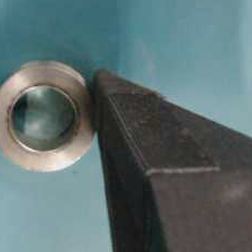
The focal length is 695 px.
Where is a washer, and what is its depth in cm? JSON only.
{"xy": [42, 157], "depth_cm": 17.0}
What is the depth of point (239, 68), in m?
0.158
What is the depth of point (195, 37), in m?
0.156
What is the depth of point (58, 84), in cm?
16.8
